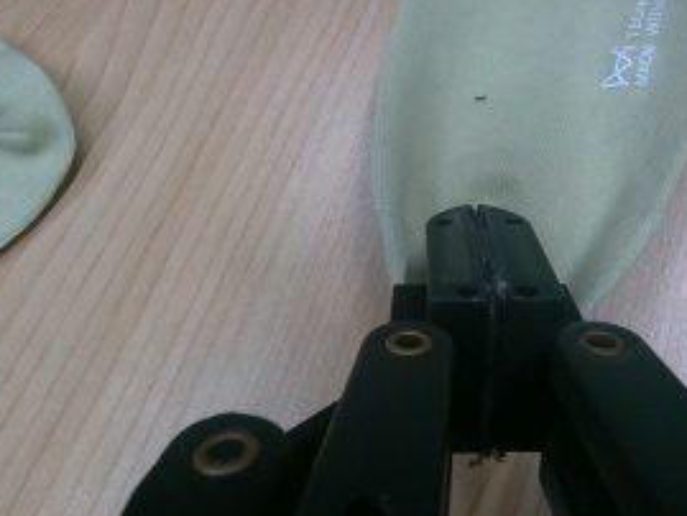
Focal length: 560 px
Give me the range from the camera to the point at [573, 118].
Estimated at 10.4 cm.

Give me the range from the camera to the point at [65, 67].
Estimated at 16.5 cm.

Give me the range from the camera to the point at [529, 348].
Estimated at 7.5 cm.

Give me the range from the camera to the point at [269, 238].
Estimated at 12.8 cm.

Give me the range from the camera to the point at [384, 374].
Estimated at 6.6 cm.

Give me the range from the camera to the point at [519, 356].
Estimated at 7.5 cm.

